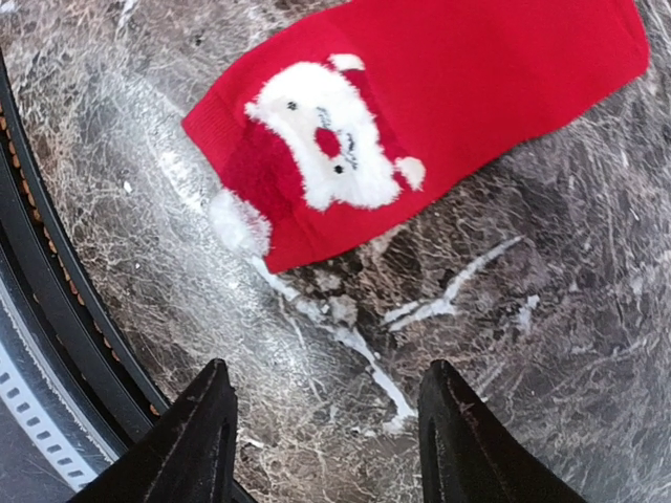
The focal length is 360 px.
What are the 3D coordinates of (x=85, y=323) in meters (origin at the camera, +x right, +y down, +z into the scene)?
(-0.118, 0.035, 0.148)

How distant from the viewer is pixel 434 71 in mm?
117

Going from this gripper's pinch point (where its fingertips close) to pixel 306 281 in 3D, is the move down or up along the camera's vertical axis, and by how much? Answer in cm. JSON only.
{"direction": "up", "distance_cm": 1.9}

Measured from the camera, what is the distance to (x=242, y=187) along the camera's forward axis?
12.1 cm

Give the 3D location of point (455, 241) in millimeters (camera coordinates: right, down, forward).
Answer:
(53, -4, 140)

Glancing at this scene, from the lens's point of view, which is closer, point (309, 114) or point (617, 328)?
point (309, 114)

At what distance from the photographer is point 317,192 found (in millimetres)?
128

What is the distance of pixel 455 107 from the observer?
120 millimetres

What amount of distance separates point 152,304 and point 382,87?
12.8cm

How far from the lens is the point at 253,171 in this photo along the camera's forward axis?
12.3 cm

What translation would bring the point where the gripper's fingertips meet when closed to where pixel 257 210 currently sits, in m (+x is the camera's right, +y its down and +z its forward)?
(-0.025, -0.045, 0.043)

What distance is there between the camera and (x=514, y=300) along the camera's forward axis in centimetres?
14.5

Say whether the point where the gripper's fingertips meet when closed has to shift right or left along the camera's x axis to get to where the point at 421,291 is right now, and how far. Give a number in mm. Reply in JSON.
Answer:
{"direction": "right", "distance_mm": 39}

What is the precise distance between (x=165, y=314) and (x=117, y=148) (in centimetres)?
7.5

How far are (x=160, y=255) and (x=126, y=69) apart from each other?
0.082m

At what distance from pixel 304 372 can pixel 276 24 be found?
146 mm

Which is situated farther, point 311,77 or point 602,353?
point 602,353

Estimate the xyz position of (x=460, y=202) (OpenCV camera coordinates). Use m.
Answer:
(0.055, -0.020, 0.137)

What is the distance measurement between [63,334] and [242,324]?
0.100m

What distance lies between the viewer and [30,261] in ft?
0.456

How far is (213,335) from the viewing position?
0.481 feet

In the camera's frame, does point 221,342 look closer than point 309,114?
No

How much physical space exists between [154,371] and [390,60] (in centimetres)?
16.6

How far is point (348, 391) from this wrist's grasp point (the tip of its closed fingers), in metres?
0.079

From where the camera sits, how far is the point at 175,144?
0.131 m
